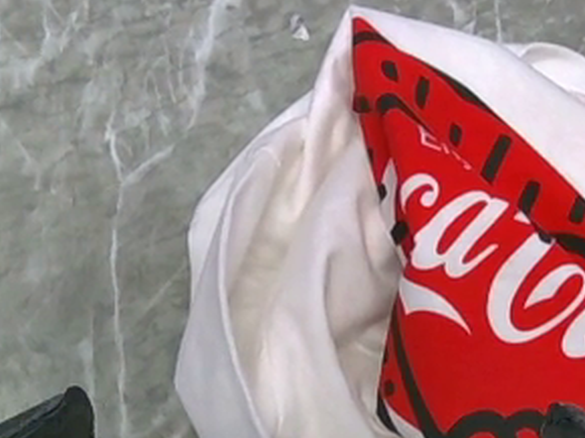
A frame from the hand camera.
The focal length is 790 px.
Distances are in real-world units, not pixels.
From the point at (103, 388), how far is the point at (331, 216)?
4.5 inches
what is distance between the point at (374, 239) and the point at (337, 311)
1.3 inches
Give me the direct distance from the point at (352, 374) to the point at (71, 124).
6.4 inches
